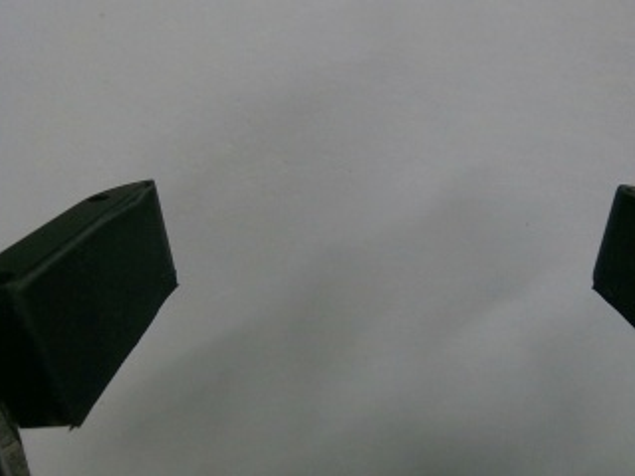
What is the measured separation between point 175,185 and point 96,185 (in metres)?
0.03

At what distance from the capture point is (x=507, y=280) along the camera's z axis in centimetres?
14.4

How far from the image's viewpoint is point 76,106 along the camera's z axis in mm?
172

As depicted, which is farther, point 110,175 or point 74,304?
point 110,175

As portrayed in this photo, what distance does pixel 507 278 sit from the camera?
0.14 m

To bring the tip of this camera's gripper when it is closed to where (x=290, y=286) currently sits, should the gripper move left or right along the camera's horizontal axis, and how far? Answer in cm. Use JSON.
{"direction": "left", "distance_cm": 2.4}

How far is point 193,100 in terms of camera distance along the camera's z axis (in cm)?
17.2

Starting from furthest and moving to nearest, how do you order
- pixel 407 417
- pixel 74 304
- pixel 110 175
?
pixel 110 175
pixel 407 417
pixel 74 304

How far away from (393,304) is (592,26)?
0.15 m

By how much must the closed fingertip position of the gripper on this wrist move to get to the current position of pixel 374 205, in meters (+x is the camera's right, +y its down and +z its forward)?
(0.005, -0.007, 0.048)

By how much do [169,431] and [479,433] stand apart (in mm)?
95

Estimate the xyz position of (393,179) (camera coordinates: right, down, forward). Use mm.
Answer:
(29, -22, 158)

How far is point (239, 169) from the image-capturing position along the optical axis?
0.16m

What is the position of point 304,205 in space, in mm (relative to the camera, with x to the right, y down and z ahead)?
(-4, -12, 156)

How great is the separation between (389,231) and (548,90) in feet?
0.30

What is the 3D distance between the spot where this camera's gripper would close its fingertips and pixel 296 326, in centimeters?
5.4

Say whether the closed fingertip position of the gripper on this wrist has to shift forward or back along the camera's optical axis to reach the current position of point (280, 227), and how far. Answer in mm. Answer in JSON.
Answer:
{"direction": "forward", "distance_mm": 47}

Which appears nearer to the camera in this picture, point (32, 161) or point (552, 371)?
point (552, 371)

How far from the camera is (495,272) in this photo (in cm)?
14.5

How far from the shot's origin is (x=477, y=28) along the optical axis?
0.18 m

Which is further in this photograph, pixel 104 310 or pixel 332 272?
pixel 332 272

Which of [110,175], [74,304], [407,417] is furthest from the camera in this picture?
[110,175]

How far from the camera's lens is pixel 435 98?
169 mm

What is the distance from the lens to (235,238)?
15.3 centimetres

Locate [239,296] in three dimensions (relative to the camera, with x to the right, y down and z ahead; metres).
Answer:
(-0.026, 0.019, 0.147)

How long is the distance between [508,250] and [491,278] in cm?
1.3

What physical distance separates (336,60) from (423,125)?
4.6 centimetres
